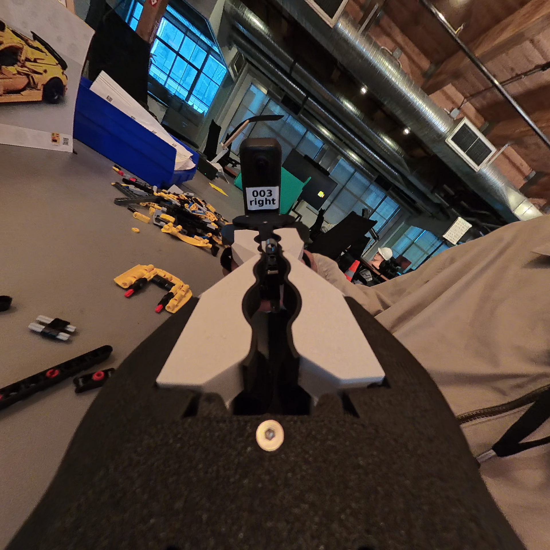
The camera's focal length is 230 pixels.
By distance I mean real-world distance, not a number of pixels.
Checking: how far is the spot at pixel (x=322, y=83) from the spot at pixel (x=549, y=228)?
About 5.30 metres
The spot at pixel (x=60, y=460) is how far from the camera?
About 0.12 metres
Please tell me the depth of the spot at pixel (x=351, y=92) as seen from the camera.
About 4.25 metres
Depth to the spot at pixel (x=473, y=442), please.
About 0.21 metres
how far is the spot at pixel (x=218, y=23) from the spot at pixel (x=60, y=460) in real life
About 6.33 metres
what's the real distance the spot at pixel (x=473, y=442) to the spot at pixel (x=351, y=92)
About 5.49 metres
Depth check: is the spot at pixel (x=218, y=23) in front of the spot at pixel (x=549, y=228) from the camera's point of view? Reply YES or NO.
NO
